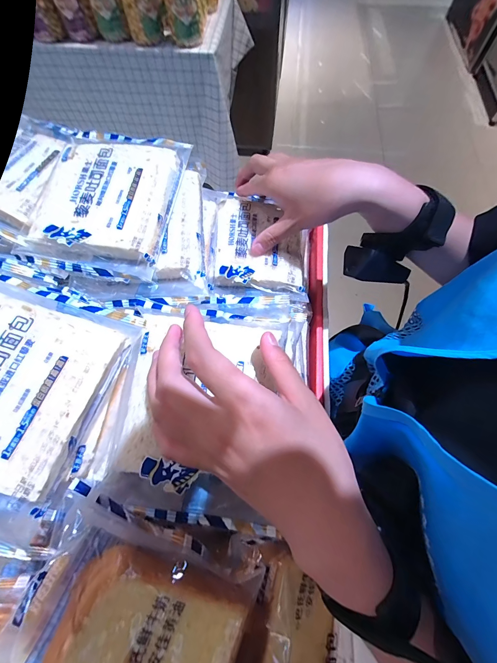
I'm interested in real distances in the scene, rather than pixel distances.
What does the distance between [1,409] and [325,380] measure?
0.932ft

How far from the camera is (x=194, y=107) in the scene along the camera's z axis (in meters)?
1.148

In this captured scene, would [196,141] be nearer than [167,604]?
No

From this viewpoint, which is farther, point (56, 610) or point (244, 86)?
point (244, 86)

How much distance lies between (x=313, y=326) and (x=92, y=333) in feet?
0.804

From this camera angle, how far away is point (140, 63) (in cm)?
105.2

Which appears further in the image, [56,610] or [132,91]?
[132,91]

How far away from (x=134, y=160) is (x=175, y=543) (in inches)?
11.12

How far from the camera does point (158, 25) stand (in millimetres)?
998

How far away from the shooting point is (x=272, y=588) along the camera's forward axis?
6.57 inches

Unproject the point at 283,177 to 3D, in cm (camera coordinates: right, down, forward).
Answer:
(3.1, -13.3, 24.9)

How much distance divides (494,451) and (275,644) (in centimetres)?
15.6

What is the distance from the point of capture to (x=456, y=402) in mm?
158

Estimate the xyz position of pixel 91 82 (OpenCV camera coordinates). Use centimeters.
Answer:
(-59.8, -95.0, 110.0)

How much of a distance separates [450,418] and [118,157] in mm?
310

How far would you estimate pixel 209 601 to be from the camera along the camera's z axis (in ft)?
0.466

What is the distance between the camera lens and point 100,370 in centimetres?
18.4

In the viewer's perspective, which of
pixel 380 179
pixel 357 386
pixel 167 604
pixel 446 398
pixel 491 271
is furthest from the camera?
pixel 357 386

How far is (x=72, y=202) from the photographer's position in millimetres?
235

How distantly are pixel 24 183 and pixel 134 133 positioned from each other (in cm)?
125.3

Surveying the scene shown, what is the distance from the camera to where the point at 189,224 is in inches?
9.85

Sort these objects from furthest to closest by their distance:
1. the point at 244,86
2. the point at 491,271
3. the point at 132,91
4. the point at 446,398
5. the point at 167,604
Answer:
the point at 244,86 > the point at 132,91 > the point at 491,271 > the point at 446,398 > the point at 167,604

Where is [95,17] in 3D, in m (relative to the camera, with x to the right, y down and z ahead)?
(-0.537, -1.100, 1.012)
